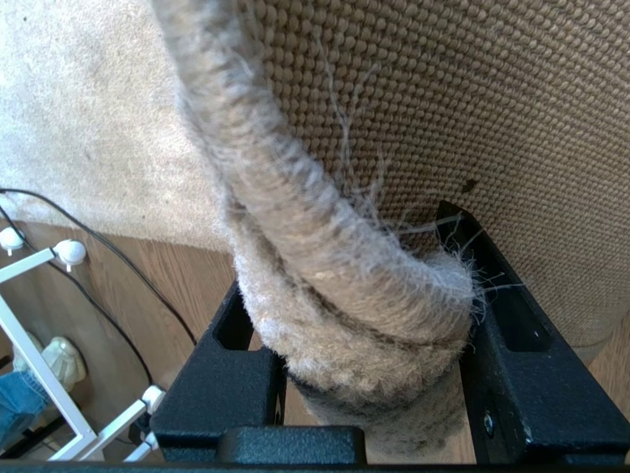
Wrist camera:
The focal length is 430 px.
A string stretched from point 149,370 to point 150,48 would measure 68 cm.
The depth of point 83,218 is 75 cm.
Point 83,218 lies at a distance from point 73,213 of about 3 cm.
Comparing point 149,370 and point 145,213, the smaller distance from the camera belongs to point 145,213.
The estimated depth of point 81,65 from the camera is 56 cm.
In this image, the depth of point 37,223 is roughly 84 cm.
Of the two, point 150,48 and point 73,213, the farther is point 73,213.
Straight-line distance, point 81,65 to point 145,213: 21 cm.
